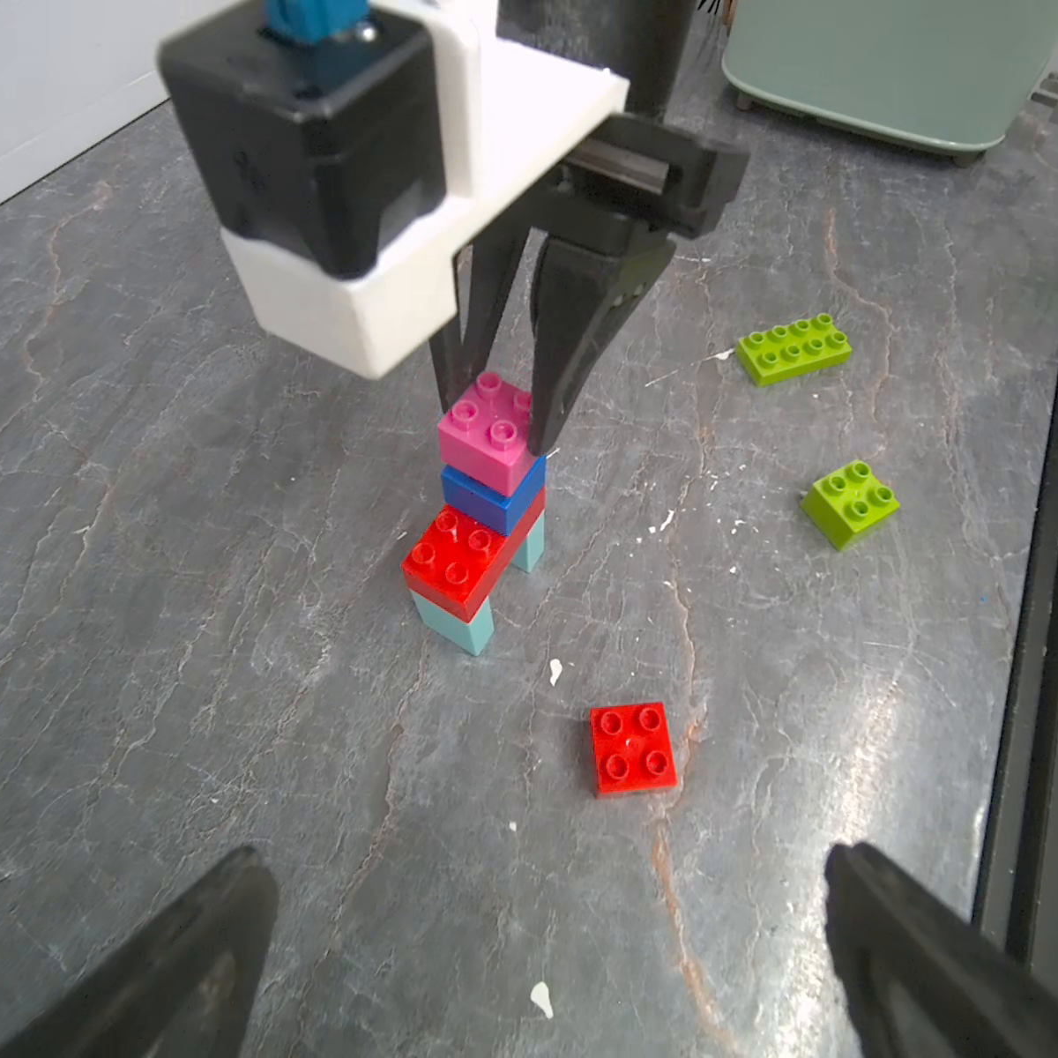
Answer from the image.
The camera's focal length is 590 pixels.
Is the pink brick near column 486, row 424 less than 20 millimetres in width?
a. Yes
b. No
b
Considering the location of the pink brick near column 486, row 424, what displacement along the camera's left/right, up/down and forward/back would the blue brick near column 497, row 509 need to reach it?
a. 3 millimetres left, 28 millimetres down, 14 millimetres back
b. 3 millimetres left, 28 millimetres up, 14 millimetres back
b
